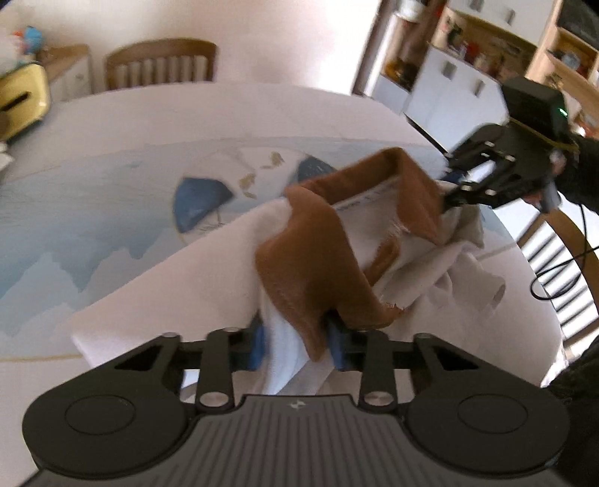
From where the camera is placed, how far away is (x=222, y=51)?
98.3 cm

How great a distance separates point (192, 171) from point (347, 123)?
33.5 cm

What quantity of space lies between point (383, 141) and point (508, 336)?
40.5 cm

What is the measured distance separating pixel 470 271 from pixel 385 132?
1.186 ft

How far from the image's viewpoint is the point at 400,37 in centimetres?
223.8

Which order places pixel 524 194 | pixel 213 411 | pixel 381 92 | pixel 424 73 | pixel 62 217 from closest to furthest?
pixel 213 411
pixel 524 194
pixel 62 217
pixel 424 73
pixel 381 92

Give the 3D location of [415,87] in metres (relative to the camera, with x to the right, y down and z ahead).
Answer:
(1.162, -1.526, 2.187)

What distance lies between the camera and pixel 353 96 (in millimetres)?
638

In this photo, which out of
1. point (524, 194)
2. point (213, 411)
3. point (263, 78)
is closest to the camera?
point (213, 411)

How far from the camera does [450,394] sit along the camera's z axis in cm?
5.3

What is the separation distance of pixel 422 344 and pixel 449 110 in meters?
2.514

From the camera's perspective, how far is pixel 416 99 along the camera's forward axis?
2228mm

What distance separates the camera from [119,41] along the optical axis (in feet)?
2.481

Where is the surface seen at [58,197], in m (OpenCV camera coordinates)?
(-0.293, -0.062, 0.256)

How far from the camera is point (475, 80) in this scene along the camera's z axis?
156.9 centimetres

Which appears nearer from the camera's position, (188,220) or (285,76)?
(188,220)

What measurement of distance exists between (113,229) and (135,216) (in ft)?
0.092

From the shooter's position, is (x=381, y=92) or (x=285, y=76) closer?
(x=285, y=76)

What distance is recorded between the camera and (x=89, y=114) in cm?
38.7

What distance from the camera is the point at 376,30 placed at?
2.262m

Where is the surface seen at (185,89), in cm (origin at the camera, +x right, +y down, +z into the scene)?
(-22.4, -33.0, 49.2)

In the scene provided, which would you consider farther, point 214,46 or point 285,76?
point 285,76

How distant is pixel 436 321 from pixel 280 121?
395 mm
